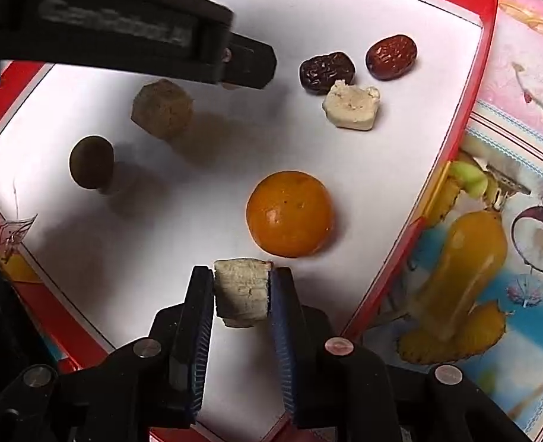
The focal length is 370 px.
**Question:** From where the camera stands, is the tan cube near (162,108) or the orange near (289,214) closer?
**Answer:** the orange

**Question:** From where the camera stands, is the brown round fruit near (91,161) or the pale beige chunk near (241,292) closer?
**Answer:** the pale beige chunk

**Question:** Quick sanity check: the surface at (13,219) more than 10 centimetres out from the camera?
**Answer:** yep

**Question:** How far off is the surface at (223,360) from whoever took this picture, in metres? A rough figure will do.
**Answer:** about 0.14 metres

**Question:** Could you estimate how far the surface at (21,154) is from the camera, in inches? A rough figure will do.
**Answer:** about 8 inches

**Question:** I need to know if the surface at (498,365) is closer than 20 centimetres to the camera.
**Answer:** yep

